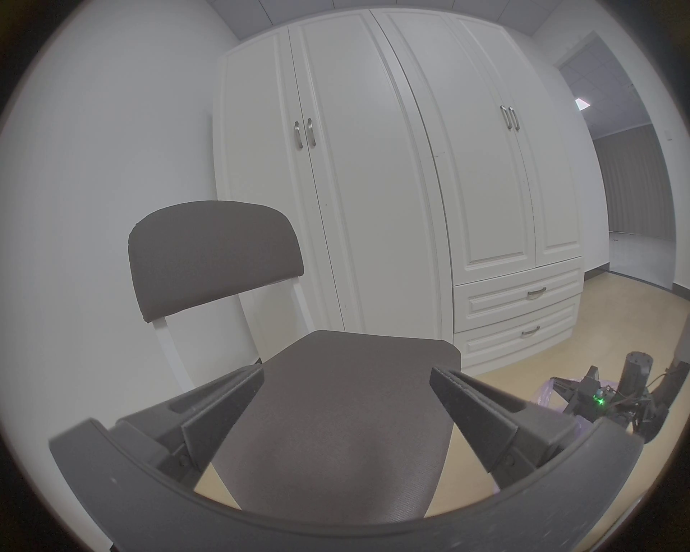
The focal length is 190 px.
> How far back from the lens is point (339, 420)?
0.201 meters
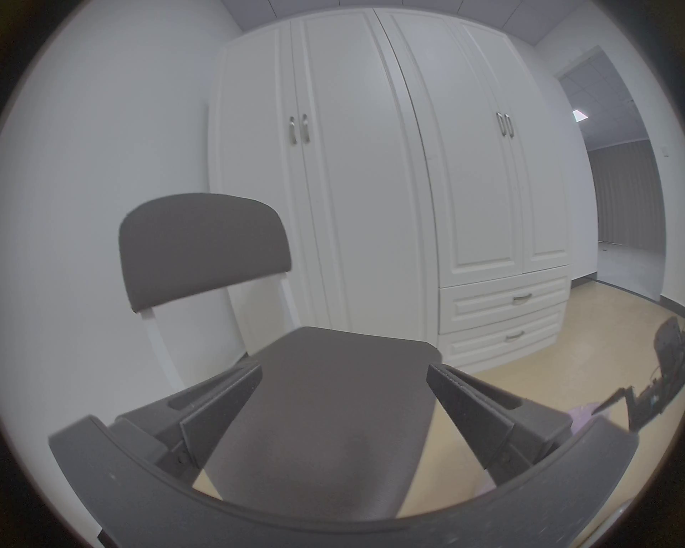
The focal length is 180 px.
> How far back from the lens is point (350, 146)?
0.528 meters
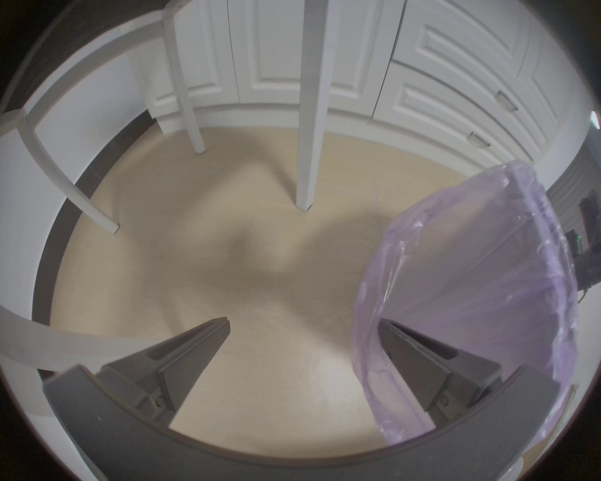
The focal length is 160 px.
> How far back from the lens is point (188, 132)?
0.331 meters
